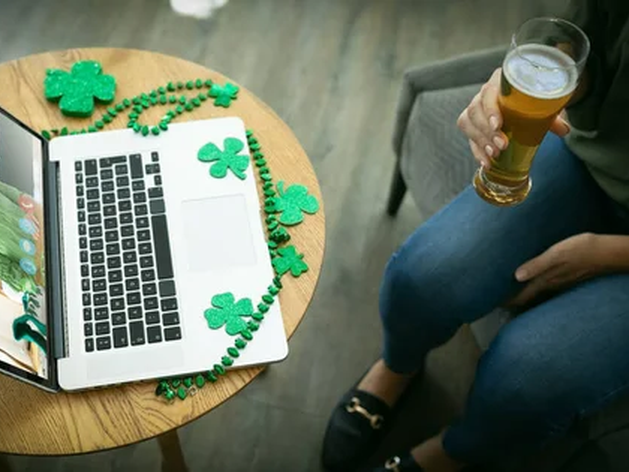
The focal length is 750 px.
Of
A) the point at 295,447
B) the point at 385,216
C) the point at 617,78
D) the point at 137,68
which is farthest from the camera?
the point at 385,216

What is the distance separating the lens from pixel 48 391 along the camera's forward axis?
99 centimetres

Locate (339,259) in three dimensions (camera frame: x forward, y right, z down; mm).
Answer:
(1772, 58, 57)

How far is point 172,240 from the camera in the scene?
1116 millimetres

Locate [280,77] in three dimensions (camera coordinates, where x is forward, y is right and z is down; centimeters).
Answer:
(205, -9, -44)

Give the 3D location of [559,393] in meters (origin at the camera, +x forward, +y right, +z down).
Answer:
(1.11, 0.36, 0.23)

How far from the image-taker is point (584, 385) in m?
1.10

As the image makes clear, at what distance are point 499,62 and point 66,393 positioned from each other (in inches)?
39.4

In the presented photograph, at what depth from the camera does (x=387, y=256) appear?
178 centimetres

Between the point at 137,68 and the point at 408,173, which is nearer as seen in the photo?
the point at 137,68

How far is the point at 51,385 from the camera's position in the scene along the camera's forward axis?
98 centimetres

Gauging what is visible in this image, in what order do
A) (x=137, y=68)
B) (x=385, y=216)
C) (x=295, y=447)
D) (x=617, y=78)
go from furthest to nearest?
(x=385, y=216)
(x=295, y=447)
(x=137, y=68)
(x=617, y=78)

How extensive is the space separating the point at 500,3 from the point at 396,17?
32 cm

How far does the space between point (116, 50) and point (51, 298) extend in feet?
1.66

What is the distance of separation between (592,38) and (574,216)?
278mm

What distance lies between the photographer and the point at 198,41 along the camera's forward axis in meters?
2.11

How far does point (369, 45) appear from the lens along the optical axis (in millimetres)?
2148

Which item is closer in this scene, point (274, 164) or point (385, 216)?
point (274, 164)

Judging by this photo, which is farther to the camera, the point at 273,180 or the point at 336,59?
the point at 336,59

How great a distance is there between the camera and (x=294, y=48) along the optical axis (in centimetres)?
212

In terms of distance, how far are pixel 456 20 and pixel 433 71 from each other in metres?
0.80

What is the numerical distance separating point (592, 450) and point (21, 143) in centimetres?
124

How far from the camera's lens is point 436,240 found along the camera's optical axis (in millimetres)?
1215
